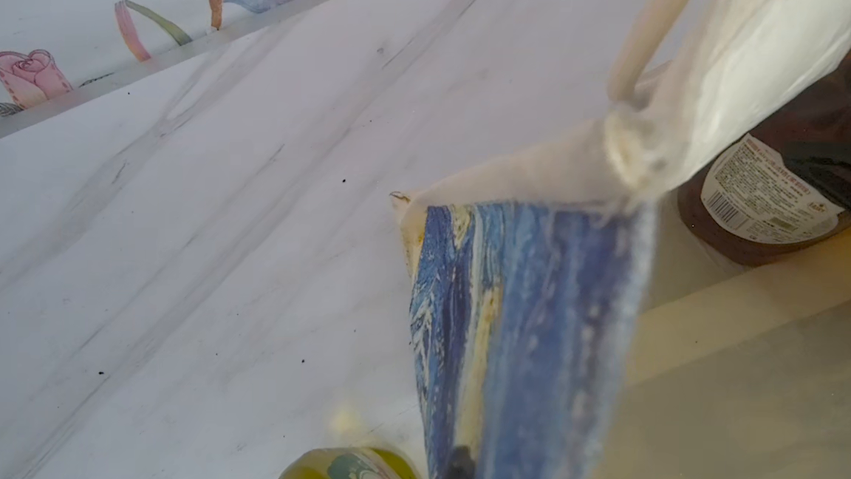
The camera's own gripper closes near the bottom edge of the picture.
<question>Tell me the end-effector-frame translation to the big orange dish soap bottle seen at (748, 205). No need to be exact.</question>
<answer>Right by 16 cm, down by 5 cm and forward by 20 cm</answer>
